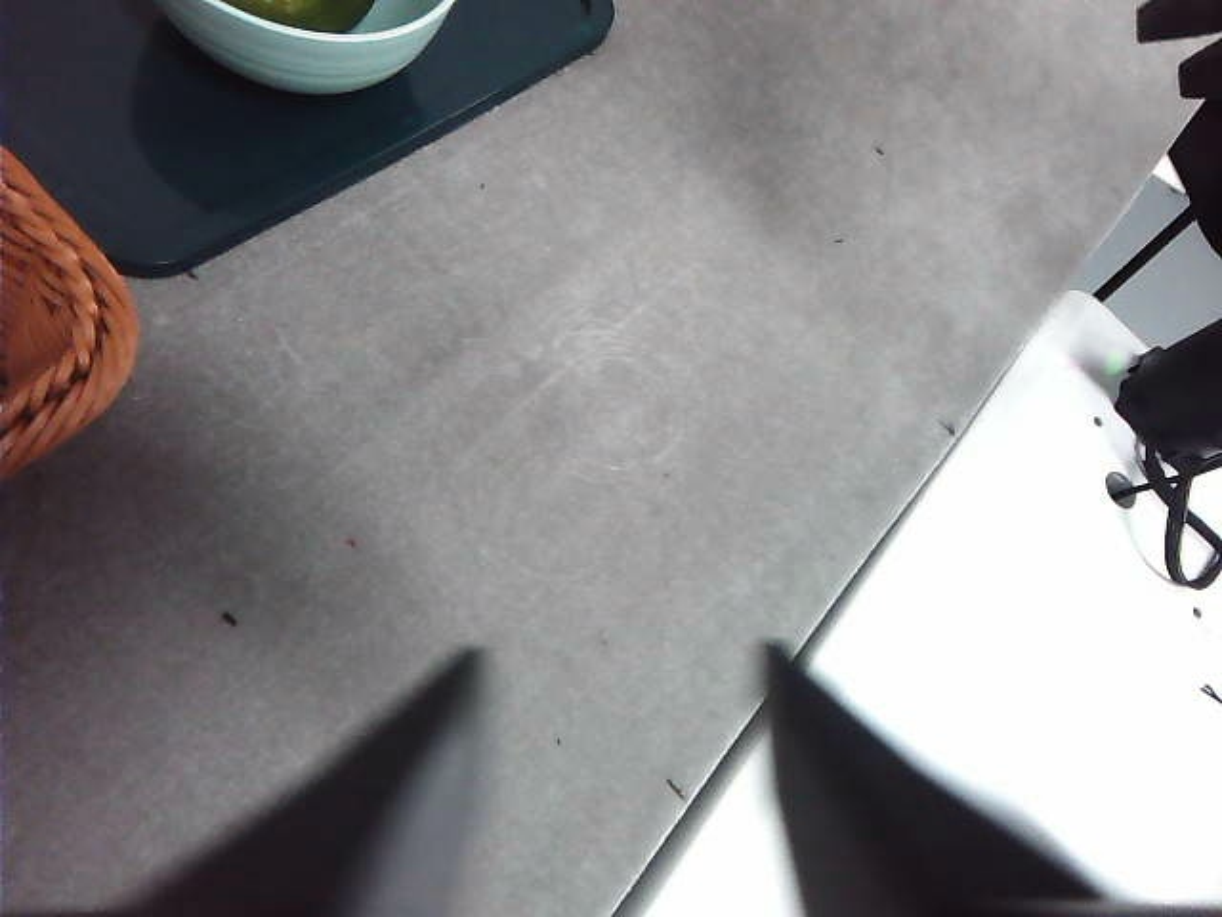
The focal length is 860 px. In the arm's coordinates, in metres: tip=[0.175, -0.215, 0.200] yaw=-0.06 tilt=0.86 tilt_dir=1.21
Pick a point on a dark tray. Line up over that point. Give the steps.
Dark tray: at (176, 157)
Where the gripper would land: (442, 790)
Gap right in the image ≈ -0.118 m
Gap up in the image ≈ 0.208 m
Image right, in the arm's axes = (cos(yaw), sin(yaw)) = (cos(-0.06), sin(-0.06)) = (0.998, -0.060)
Image up, in the arm's axes = (-sin(yaw), cos(yaw)) = (0.060, 0.998)
Move = gap right · image right + gap up · image up = -0.118 · (0.998, -0.060) + 0.208 · (0.060, 0.998) = (-0.105, 0.215) m
New position = tip + move = (0.175, -0.215) + (-0.105, 0.215) = (0.070, 0.000) m
Distance to move = √((-0.105)² + 0.215²) = 0.239 m
Lined up already (within 0.02 m)? 0.239 ≥ 0.02, so no
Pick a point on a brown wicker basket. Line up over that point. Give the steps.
Brown wicker basket: at (69, 329)
Where the gripper would land: (442, 790)
Gap right in the image ≈ -0.116 m
Gap up in the image ≈ 0.104 m
Image right, in the arm's axes = (cos(yaw), sin(yaw)) = (cos(-0.06), sin(-0.06)) = (0.998, -0.060)
Image up, in the arm's axes = (-sin(yaw), cos(yaw)) = (0.060, 0.998)
Move = gap right · image right + gap up · image up = -0.116 · (0.998, -0.060) + 0.104 · (0.060, 0.998) = (-0.110, 0.111) m
New position = tip + move = (0.175, -0.215) + (-0.110, 0.111) = (0.065, -0.104) m
Distance to move = √((-0.110)² + 0.111²) = 0.156 m
Lined up already (within 0.02 m)? 0.156 ≥ 0.02, so no
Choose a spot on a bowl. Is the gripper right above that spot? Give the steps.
Bowl: at (277, 56)
Where the gripper would land: (442, 790)
Gap right in the image ≈ -0.087 m
Gap up in the image ≈ 0.236 m
Image right, in the arm's axes = (cos(yaw), sin(yaw)) = (cos(-0.06), sin(-0.06)) = (0.998, -0.060)
Image up, in the arm's axes = (-sin(yaw), cos(yaw)) = (0.060, 0.998)
Move = gap right · image right + gap up · image up = -0.087 · (0.998, -0.060) + 0.236 · (0.060, 0.998) = (-0.073, 0.241) m
New position = tip + move = (0.175, -0.215) + (-0.073, 0.241) = (0.102, 0.026) m
Distance to move = √((-0.073)² + 0.241²) = 0.252 m
Lined up (within 0.02 m)? 0.252 ≥ 0.02, so no
